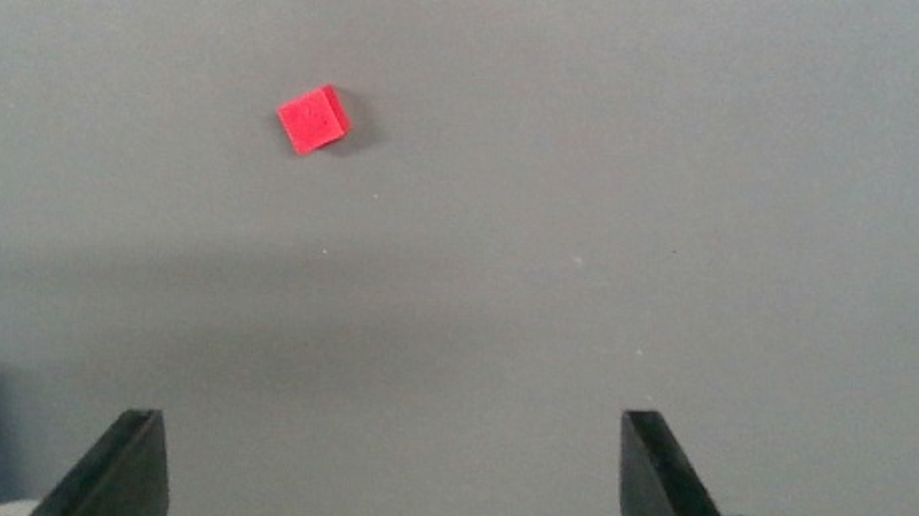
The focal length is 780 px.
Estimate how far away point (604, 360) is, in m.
0.58
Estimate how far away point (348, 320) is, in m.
0.58
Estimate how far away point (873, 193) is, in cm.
56.0
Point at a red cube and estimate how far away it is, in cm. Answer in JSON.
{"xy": [314, 119], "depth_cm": 55.3}
